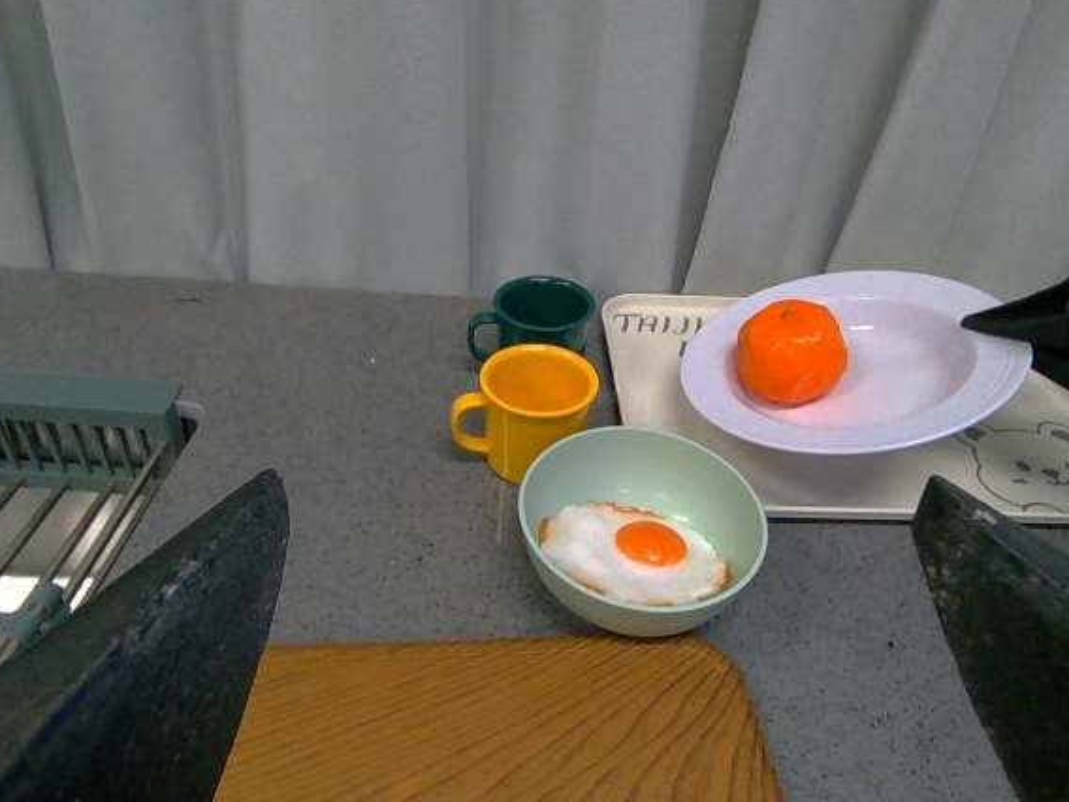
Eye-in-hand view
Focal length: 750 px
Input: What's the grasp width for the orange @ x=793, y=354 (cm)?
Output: About 7.2 centimeters.
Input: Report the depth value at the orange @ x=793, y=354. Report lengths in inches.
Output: About 19.5 inches.
